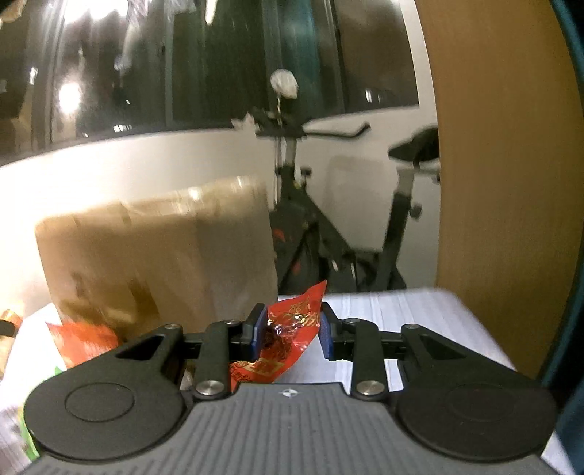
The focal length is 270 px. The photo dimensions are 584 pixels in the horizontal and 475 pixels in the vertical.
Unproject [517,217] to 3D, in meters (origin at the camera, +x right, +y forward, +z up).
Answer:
(0.405, 0.360, 0.046)

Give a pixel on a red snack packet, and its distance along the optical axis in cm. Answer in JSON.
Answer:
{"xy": [288, 335], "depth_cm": 12.3}

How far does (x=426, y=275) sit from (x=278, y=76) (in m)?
1.422

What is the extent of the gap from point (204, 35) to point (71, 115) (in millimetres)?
941

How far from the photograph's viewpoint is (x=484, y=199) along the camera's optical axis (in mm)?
403

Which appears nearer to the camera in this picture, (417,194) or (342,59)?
(417,194)

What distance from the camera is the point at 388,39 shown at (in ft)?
3.186

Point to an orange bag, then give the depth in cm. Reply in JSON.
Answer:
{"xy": [84, 335], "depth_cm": 20.6}

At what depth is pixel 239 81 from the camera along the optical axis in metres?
1.523

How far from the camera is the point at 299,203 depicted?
123.1 centimetres

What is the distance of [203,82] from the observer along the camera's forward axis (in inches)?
54.23

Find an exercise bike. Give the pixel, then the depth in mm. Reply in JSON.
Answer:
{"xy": [328, 227], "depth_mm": 1163}

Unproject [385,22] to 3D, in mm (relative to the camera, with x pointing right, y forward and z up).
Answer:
(468, 940, 1065)

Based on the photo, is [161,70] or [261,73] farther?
[261,73]

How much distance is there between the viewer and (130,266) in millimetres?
217

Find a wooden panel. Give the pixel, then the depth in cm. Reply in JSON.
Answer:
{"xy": [500, 182], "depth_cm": 37.1}

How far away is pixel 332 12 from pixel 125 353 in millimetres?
1788

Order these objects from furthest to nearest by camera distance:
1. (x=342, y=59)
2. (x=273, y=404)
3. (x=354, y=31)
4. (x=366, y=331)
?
(x=342, y=59), (x=354, y=31), (x=366, y=331), (x=273, y=404)

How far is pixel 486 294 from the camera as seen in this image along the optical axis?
0.426 m

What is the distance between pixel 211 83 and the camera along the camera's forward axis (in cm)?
141.0

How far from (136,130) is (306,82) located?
1068 millimetres
